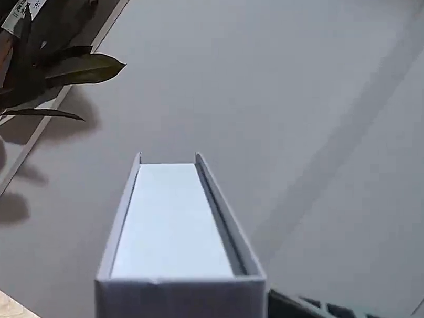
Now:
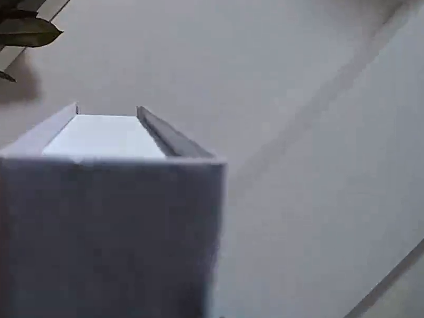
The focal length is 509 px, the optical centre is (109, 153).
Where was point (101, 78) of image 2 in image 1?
[158, 96]
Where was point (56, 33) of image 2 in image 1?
[119, 66]
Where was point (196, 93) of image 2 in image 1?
[254, 96]
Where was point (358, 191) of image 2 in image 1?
out of view
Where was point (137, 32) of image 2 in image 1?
[186, 44]
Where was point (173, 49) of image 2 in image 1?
[225, 56]
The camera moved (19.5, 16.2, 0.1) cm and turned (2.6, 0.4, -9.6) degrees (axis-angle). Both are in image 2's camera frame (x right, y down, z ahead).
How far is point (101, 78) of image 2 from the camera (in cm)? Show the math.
In image 1: (158, 96)
Lens distortion: small
With the camera's turn undone = (158, 96) rotated by (-2.6, -0.4, 9.6) degrees = (161, 128)
Shift in x = 161 - 101 = 60 px
Pixels from centre = 161 - 109 = 52 px
Depth = (focal length * move right - pixels from centre * move ahead) / shift = (509 * 19.5 - 52 * 0.1) / 60 = (9925.5 - 5.2) / 60 = 9920.3 / 60 = 165.3 cm
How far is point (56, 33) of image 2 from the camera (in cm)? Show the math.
In image 1: (119, 66)
Lens distortion: small
With the camera's turn undone = (119, 66) rotated by (-2.6, -0.4, 9.6) degrees = (128, 92)
Shift in x = 128 - 56 = 72 px
Pixels from centre = 128 - 109 = 19 px
Depth = (focal length * move right - pixels from centre * move ahead) / shift = (509 * 19.5 - 19 * 0.1) / 72 = (9925.5 - 1.9) / 72 = 9923.6 / 72 = 137.8 cm
